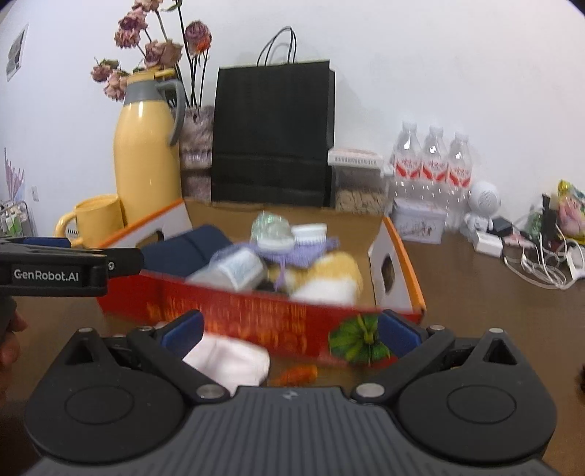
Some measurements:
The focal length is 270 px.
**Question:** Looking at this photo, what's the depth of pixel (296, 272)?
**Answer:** 27.9 cm

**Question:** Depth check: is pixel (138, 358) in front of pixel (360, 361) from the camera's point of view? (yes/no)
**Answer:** yes

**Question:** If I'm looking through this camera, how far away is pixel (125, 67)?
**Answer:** 62.9 cm

